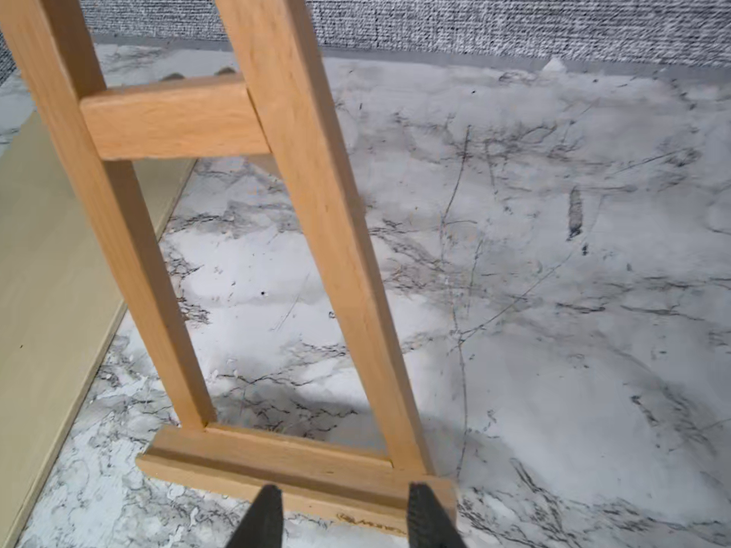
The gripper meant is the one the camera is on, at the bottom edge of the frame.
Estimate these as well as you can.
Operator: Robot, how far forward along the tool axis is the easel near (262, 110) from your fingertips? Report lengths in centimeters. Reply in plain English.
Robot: 5.6 centimeters from the fingertips.
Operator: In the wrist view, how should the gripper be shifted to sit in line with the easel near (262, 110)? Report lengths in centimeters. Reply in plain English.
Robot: Correction is 2.5 centimeters to the left and 8.2 centimeters up.
